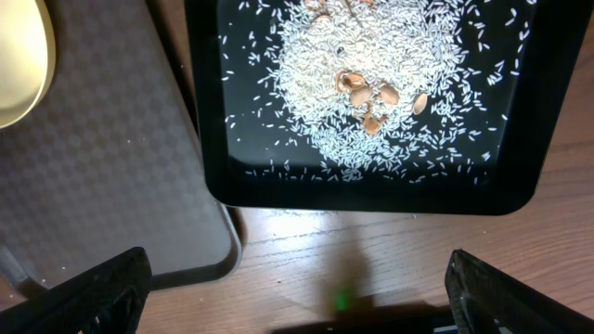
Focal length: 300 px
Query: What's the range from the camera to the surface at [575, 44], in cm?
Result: 21.1cm.
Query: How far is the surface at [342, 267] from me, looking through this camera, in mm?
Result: 328mm.
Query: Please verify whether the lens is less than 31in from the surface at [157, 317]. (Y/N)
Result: Y.
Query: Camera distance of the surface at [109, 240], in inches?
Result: 13.4in.
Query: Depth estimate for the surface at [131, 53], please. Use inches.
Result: 10.4in.
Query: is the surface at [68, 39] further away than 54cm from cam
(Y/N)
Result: N.
